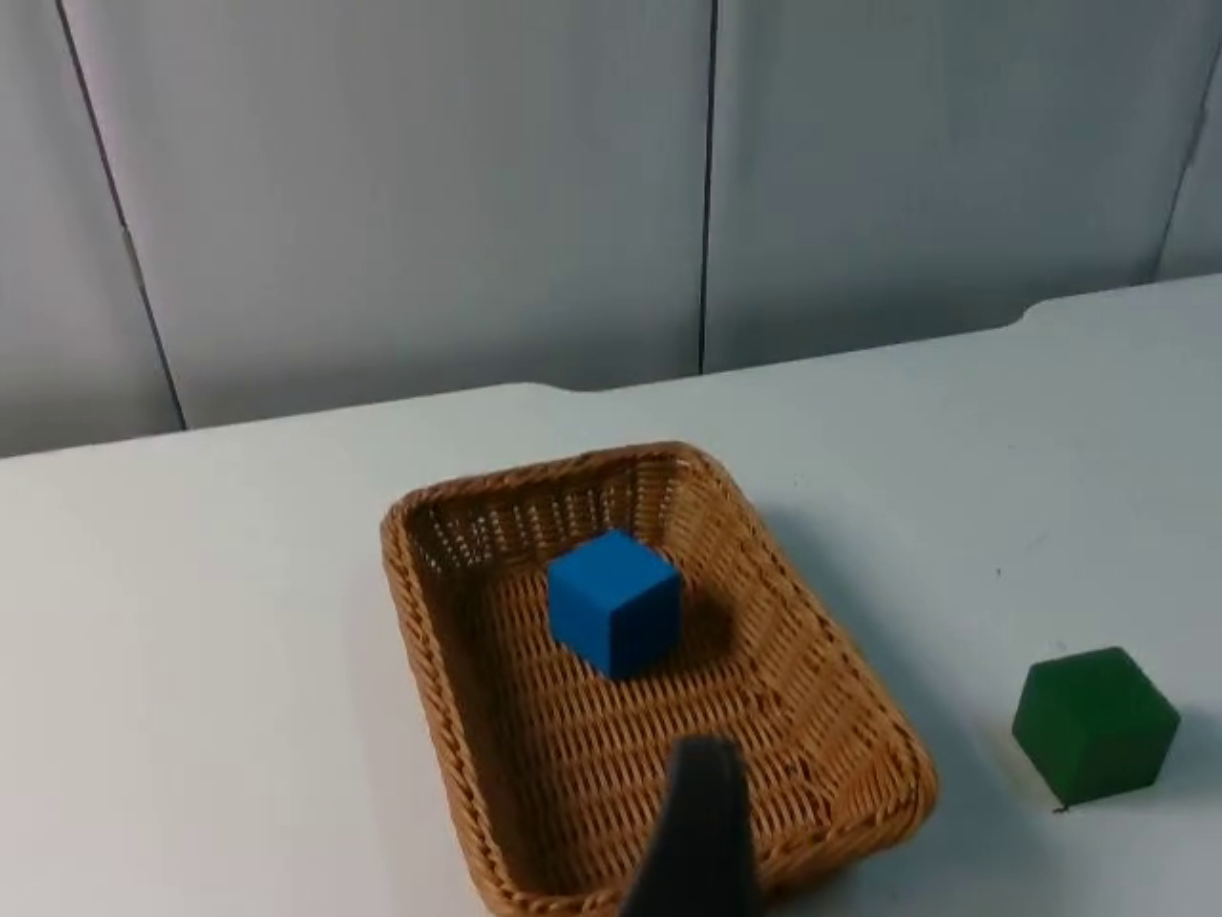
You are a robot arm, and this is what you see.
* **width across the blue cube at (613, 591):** 7 centimetres
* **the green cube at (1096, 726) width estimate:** 7 centimetres
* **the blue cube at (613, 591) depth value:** 59 centimetres
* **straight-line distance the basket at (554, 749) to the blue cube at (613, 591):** 8 centimetres
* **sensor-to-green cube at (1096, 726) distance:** 53 centimetres
